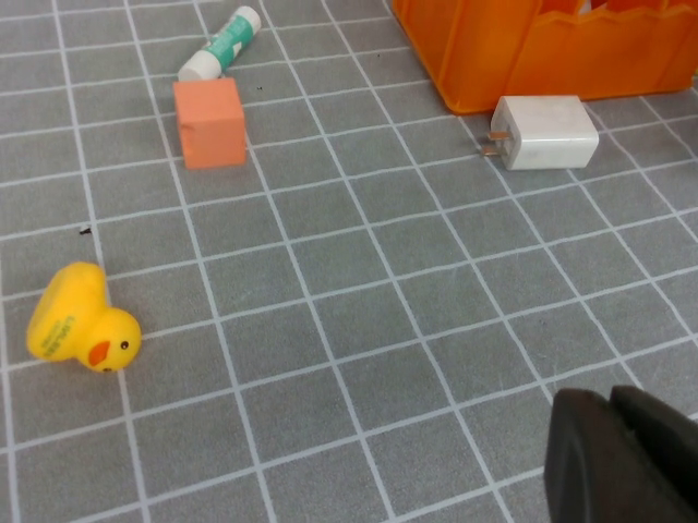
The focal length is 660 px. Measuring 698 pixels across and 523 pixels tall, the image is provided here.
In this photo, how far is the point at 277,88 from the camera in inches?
17.79

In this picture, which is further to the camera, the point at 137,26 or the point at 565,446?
the point at 137,26

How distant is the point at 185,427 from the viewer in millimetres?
300

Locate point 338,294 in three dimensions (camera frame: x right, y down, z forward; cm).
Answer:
(-0.4, 1.3, 35.4)

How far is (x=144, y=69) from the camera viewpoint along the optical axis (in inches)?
17.59

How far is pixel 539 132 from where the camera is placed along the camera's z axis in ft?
1.36

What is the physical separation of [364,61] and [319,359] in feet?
0.82

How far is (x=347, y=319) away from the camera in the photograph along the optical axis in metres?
0.34

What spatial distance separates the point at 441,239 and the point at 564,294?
7.6 centimetres

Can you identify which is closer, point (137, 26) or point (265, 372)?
point (265, 372)

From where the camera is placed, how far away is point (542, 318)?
360 millimetres

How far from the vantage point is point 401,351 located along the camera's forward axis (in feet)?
1.11

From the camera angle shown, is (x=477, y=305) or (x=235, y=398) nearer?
(x=235, y=398)

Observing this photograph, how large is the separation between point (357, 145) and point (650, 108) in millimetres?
229

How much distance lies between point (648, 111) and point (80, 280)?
1.342 ft

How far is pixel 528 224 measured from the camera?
1.320 ft

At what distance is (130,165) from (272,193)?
0.09m

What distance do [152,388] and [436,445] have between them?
0.14m

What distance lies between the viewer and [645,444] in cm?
9.2

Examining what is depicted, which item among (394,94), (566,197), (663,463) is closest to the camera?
(663,463)

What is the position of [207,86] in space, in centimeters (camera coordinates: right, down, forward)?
(-8.1, -10.8, 38.8)

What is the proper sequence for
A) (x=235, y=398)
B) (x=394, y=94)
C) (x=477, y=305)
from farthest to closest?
(x=394, y=94) → (x=477, y=305) → (x=235, y=398)

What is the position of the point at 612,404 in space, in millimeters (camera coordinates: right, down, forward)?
(41, 21, 103)
